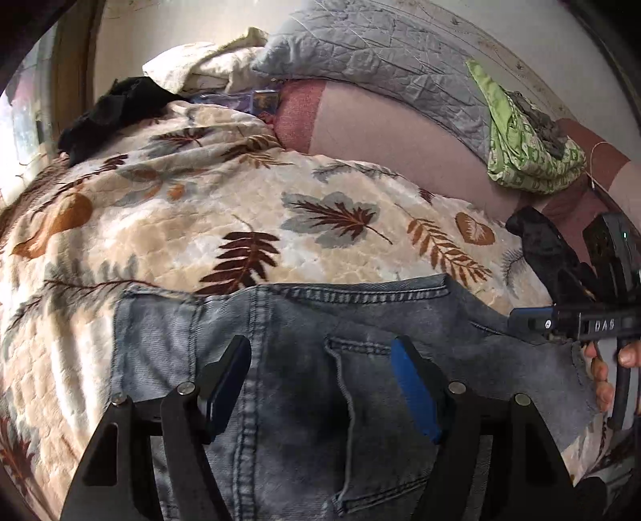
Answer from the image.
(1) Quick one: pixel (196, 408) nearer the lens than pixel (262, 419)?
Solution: yes
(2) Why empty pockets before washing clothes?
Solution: To avoid damaging items or the washer.
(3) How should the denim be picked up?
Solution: Pinch a fold and lift gently.
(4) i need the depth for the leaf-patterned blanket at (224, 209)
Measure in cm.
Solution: 27.6 cm
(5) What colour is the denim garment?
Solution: The denim garment is a faded grey-blue.
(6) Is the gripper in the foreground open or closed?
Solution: The gripper in the foreground is open.
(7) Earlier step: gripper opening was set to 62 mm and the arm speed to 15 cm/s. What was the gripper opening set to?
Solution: The gripper opening was set to 62 mm.
